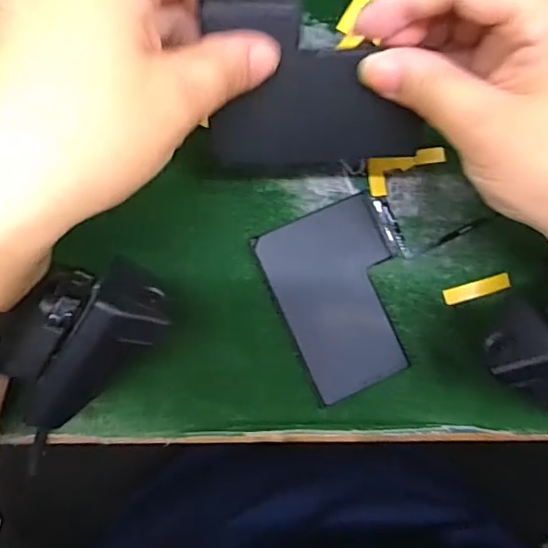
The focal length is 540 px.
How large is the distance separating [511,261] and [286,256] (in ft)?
0.38

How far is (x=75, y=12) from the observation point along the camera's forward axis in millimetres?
147

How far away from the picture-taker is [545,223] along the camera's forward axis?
0.19m

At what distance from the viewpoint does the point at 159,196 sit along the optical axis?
0.832 feet

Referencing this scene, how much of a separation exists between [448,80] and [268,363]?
0.474 feet

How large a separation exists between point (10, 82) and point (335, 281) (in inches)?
6.30

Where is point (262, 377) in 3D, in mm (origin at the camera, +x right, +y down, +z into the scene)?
(-5, 48, 254)

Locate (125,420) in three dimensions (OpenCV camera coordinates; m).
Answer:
(-0.067, 0.067, 0.253)

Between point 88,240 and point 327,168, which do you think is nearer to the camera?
point 88,240

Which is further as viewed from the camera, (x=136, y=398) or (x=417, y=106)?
(x=136, y=398)

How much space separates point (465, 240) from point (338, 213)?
0.219ft

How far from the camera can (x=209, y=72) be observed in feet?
0.56

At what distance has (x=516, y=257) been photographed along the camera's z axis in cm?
27.0

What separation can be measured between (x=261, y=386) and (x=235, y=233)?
7.3cm

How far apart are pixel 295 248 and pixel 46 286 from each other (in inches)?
4.42

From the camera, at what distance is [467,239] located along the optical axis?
27.0 cm

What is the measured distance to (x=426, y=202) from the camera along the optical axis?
27.2cm

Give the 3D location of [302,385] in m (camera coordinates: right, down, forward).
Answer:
(0.014, 0.052, 0.254)

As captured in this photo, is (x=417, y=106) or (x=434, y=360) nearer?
(x=417, y=106)

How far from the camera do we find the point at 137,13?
0.502ft

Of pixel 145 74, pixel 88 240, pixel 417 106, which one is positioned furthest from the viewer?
pixel 88 240

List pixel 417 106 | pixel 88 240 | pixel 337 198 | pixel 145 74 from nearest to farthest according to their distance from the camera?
pixel 145 74
pixel 417 106
pixel 88 240
pixel 337 198

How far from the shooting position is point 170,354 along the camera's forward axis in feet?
0.82
